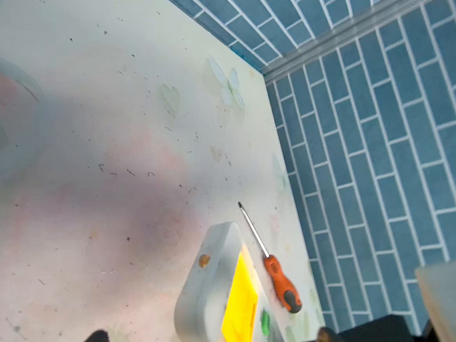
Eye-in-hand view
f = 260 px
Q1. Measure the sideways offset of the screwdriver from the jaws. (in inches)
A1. 5.2 in right

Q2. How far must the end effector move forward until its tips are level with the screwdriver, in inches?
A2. 10.0 in

